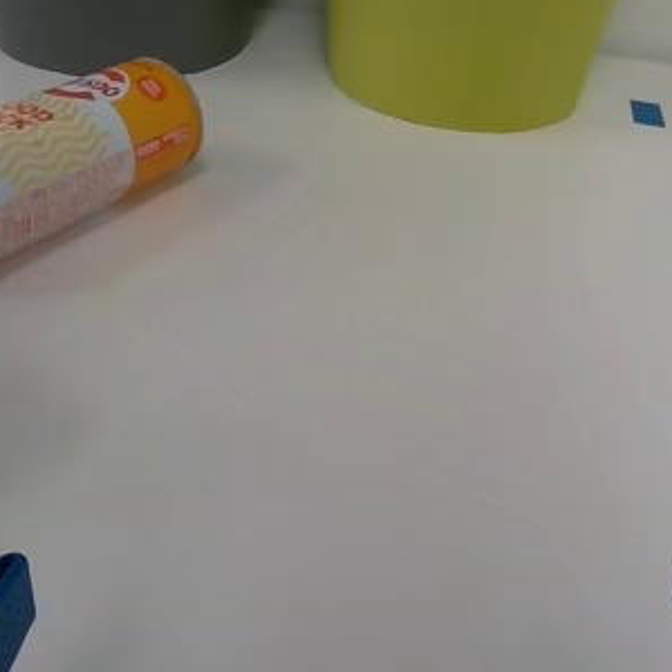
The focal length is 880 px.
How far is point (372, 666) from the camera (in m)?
0.222
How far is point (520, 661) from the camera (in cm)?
22.7
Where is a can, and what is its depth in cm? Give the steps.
Pixel: (3, 182)
Edges: (12, 103), (68, 225)
Span in the image = sqrt((68 - 12)^2 + (225 - 103)^2) = 134 px
True span: about 5.2 cm
Depth = focal length * true span / span in the image = 880 * 5.2 / 134 = 34.1 cm
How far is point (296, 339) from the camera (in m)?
0.327
